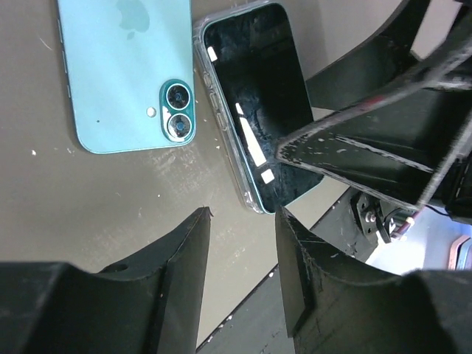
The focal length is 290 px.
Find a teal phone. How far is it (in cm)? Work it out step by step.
Position in the image: (128, 57)
Edges: (67, 77), (193, 71)
Span in pixels = sqrt((193 - 67)^2 + (77 - 71)^2) = 126 px
Physical span: about 7.1 cm
Distance from the camera = focal length * physical span / span in pixels = 290 * 7.1 / 126 = 16.3 cm
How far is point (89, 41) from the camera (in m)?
0.146
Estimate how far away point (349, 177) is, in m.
0.159
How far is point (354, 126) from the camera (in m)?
0.145
